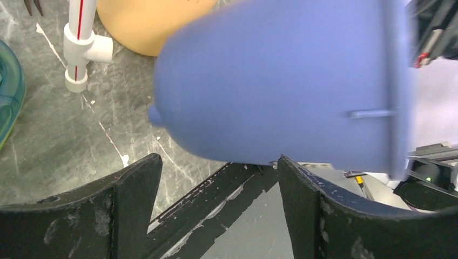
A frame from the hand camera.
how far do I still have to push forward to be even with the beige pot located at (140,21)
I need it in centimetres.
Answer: 34.8 cm
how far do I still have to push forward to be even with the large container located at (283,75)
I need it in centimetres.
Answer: 7.5 cm
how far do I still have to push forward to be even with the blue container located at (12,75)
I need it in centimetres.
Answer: 14.3 cm
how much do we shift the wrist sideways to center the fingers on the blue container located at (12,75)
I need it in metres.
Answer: left 0.255 m
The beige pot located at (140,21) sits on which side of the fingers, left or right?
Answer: left
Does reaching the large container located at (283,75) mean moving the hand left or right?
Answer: right
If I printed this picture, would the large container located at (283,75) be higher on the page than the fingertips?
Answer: yes
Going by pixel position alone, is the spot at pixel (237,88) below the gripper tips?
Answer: no
